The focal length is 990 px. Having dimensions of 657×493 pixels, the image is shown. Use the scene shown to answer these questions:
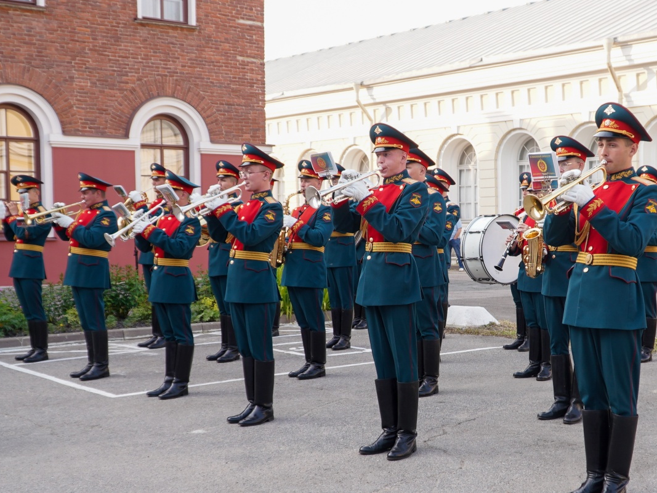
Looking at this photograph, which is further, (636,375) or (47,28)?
(47,28)

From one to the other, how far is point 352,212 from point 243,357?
1.77 m

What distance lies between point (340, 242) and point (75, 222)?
304 cm

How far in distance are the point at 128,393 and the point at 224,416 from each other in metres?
1.55

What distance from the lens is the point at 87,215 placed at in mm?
10446

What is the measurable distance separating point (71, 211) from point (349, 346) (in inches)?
323

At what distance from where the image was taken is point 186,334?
360 inches

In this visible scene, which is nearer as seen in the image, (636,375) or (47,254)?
(636,375)

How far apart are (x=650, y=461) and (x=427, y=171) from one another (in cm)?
446

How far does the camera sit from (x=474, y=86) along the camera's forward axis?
92.3 feet

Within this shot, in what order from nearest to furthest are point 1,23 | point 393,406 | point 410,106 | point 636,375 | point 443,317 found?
point 636,375
point 393,406
point 443,317
point 1,23
point 410,106

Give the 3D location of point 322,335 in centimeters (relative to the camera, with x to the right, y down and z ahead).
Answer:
(-6, 90, 1008)

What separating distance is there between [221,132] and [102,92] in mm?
2492

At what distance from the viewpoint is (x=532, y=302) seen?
384 inches

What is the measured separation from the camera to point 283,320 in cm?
1531

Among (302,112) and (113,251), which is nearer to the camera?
(113,251)

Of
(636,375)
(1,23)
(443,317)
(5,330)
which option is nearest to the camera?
(636,375)

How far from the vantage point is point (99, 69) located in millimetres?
18970

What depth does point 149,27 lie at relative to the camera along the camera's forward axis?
19.5 m

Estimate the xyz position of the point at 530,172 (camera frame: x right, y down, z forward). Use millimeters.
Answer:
(2049, -750, 9973)

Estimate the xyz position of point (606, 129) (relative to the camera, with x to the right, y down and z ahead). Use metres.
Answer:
(1.51, -0.64, 5.31)

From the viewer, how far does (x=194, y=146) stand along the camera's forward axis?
65.6 feet

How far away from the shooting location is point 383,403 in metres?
6.75
